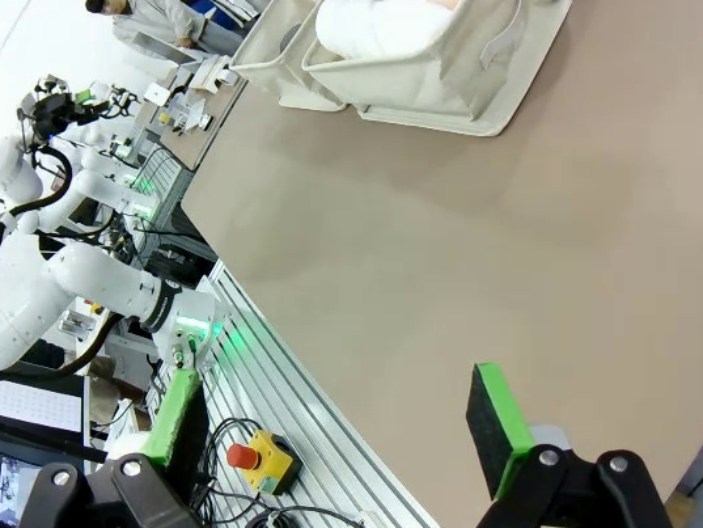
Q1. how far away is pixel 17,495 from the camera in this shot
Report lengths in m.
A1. about 0.724 m

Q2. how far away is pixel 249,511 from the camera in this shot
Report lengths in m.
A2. about 0.735 m

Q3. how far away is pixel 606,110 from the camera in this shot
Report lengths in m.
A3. about 0.368 m

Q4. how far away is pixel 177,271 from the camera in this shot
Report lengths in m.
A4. about 2.315 m

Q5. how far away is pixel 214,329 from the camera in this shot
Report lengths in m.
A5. about 1.062 m

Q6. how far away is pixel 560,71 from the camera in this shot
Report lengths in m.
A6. about 0.421 m

